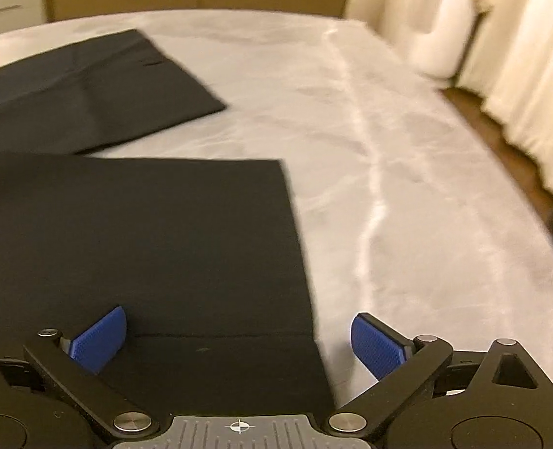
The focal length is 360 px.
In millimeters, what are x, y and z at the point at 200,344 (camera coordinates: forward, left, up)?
(146, 32, -51)

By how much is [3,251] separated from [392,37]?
5.550 feet

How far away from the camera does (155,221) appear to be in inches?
7.33

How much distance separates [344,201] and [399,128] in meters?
0.11

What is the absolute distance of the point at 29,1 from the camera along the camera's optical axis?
96.0 centimetres

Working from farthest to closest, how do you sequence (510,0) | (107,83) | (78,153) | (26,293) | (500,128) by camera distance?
(500,128) → (510,0) → (107,83) → (78,153) → (26,293)

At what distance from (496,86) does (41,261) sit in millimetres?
1727

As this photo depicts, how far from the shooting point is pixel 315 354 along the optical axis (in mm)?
149

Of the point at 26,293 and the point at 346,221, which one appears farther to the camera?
the point at 346,221

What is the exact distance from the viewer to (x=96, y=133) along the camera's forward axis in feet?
0.75

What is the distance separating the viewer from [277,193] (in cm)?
20.8

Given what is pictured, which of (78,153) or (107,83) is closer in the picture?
(78,153)

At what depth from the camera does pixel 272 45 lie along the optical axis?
36.2cm

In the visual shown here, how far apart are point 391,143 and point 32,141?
10.40 inches

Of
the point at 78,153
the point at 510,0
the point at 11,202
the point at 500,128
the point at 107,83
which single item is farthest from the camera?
the point at 500,128

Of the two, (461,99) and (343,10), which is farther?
(461,99)

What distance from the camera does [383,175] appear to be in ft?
0.76

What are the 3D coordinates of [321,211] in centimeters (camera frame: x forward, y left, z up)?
(20.1, -2.5, 0.7)

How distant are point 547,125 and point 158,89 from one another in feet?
4.87

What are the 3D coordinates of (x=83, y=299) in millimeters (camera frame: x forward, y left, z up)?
(150, 89, -34)

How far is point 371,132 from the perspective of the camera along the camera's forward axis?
0.870 ft

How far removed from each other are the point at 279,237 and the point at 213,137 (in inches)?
3.55

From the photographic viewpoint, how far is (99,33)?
35.7 centimetres
